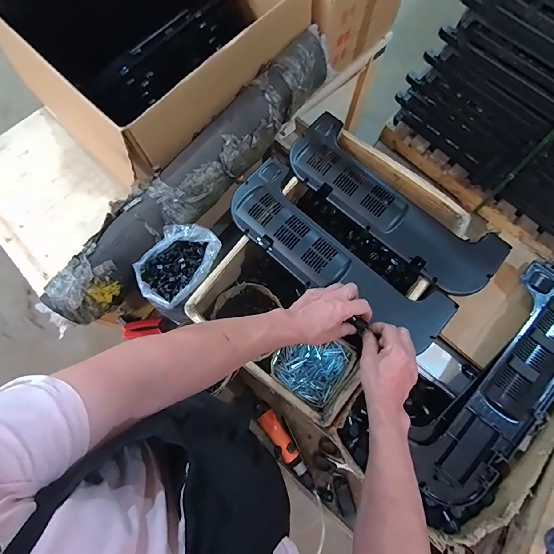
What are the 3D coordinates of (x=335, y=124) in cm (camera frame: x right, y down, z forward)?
(12.9, -33.5, 74.6)

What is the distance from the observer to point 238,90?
30.37 inches

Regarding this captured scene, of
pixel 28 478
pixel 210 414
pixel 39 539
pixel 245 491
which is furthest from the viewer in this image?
pixel 210 414

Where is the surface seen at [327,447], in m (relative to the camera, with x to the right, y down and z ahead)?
(0.116, 0.394, 0.781)

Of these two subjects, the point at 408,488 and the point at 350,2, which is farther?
the point at 350,2

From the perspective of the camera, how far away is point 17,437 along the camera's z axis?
0.259m

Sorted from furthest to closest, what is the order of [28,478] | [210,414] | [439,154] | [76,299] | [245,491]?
1. [439,154]
2. [76,299]
3. [210,414]
4. [245,491]
5. [28,478]

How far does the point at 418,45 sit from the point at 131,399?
2.194m

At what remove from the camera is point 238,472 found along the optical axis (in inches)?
16.79

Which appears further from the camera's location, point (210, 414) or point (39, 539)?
point (210, 414)

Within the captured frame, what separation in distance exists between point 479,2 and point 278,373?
50.02 inches

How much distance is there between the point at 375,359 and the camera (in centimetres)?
55.2

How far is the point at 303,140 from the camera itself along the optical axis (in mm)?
735

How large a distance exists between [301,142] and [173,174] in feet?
0.928

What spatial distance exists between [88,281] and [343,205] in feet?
1.741

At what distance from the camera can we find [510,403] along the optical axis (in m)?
0.658

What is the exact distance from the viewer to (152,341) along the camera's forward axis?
1.290 feet

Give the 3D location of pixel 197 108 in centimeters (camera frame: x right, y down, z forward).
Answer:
(-16.9, -35.9, 72.0)

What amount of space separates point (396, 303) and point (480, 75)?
1.059 meters

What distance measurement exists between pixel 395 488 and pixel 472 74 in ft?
4.559

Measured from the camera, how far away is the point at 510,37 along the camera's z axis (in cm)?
104.4

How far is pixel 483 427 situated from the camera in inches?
24.93

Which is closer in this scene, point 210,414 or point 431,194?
point 210,414
